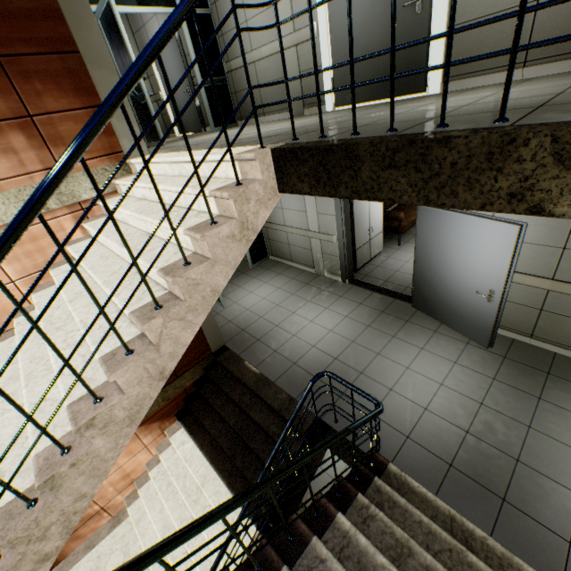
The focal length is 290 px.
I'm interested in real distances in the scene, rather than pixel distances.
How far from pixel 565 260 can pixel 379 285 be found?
10.3ft

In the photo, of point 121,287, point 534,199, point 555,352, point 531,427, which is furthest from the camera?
point 555,352

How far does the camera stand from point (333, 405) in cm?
373

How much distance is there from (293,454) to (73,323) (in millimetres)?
3045

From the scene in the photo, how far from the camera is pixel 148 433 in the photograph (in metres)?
5.05

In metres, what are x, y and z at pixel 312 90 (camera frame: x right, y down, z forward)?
(0.47, -3.38, 4.95)

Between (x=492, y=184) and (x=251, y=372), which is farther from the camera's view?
(x=251, y=372)

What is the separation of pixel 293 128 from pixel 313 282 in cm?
509

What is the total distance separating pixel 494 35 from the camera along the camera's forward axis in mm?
3111

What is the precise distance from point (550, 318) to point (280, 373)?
159 inches

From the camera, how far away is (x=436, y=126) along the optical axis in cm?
140

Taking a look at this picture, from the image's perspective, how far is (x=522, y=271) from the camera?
4.02m

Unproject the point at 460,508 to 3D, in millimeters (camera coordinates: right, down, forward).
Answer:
(1782, 2272, 2902)

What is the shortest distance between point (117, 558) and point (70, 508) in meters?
4.34

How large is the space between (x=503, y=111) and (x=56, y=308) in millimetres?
3723

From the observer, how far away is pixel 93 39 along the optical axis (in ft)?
10.3

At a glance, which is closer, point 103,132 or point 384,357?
point 103,132

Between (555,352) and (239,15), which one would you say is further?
(239,15)

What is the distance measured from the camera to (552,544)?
2.58 metres

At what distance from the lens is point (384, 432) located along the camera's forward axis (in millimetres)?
3678

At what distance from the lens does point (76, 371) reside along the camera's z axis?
5.19 ft

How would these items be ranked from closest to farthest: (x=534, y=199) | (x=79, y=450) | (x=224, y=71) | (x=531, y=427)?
(x=534, y=199) → (x=79, y=450) → (x=531, y=427) → (x=224, y=71)

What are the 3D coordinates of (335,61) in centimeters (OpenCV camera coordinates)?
(78, -347, 441)
